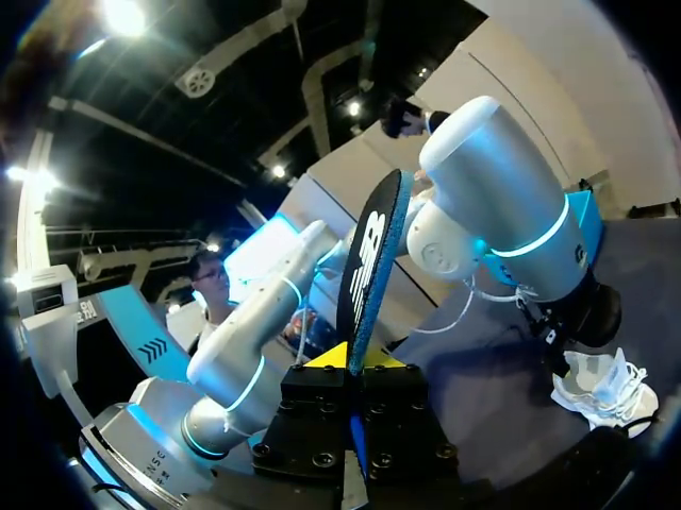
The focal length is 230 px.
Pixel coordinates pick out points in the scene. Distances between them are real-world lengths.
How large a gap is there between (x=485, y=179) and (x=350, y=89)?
5381mm

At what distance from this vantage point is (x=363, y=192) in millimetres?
1840

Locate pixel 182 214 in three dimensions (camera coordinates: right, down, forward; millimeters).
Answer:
(-3893, -1061, 3847)

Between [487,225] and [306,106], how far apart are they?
16.276 feet

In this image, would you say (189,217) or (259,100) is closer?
(259,100)

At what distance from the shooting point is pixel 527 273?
0.155 metres

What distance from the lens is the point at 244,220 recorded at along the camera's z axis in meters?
5.141

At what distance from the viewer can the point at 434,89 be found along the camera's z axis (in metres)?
1.677

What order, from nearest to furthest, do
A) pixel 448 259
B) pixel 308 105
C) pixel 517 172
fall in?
pixel 517 172 < pixel 448 259 < pixel 308 105

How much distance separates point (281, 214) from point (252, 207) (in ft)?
12.364

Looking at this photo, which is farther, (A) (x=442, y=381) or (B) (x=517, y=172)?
(A) (x=442, y=381)

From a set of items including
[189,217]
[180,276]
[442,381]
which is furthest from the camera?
[180,276]

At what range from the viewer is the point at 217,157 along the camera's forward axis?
3461mm

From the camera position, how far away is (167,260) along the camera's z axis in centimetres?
423.7

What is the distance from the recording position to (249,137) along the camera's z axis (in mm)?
3610

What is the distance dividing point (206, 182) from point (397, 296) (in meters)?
4.405

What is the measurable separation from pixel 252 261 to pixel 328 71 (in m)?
4.061

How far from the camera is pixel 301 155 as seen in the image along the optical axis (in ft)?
15.514

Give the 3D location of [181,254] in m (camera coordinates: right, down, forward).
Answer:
(-4.533, -0.177, 4.535)

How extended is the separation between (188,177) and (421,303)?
4.587 metres

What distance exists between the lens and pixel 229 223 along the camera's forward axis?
5106mm

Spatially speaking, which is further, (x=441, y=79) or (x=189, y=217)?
(x=189, y=217)

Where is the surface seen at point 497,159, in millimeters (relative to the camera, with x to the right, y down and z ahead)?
(94, -67, 116)
